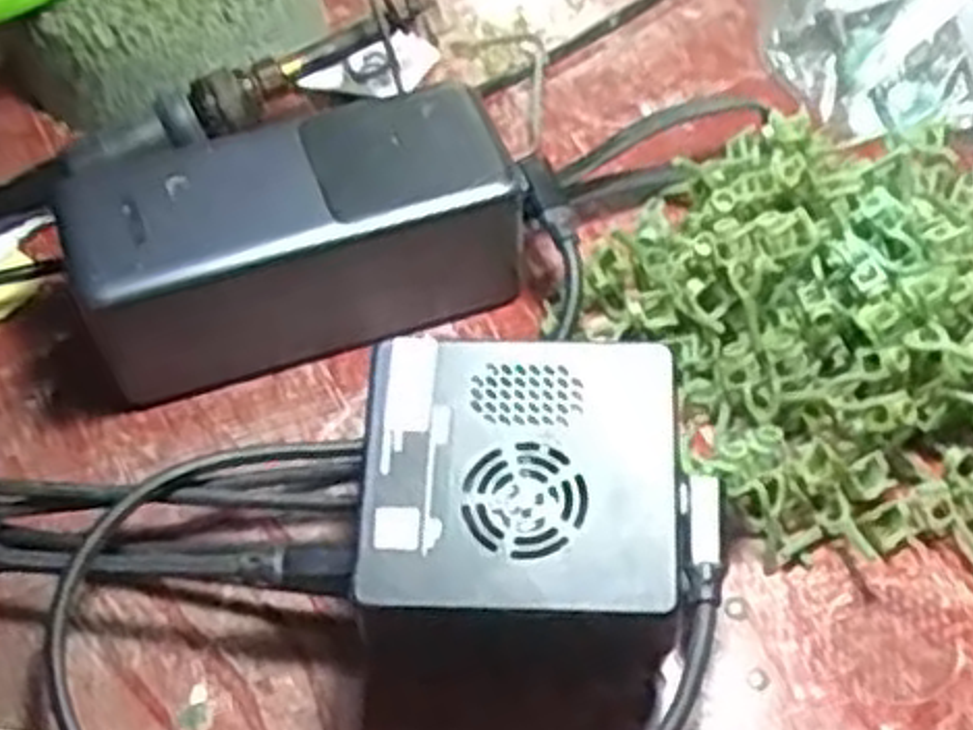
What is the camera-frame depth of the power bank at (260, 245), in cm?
37.3
